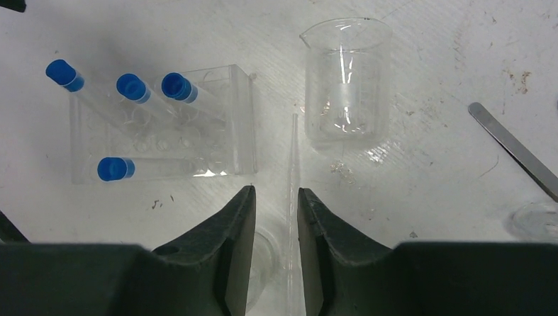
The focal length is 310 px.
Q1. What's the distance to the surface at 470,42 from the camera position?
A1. 211 millimetres

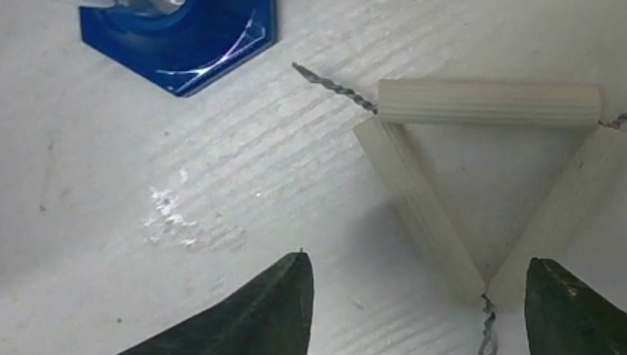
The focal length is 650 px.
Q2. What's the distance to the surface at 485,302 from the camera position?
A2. 172 millimetres

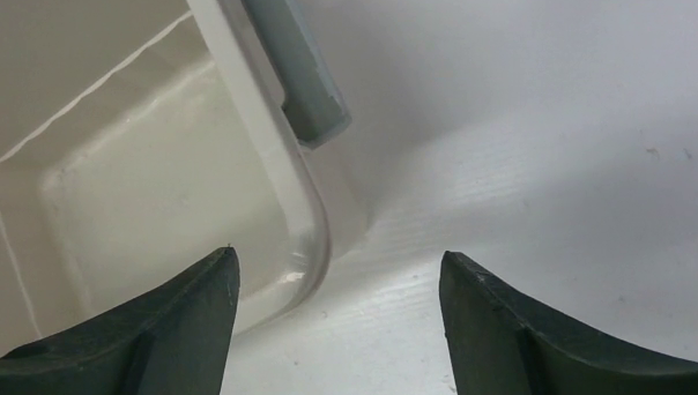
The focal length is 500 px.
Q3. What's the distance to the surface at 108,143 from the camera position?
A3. 389 millimetres

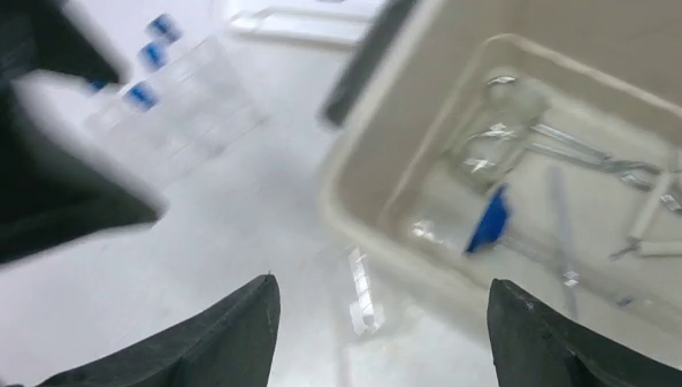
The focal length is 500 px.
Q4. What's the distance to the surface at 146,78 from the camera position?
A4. 499 millimetres

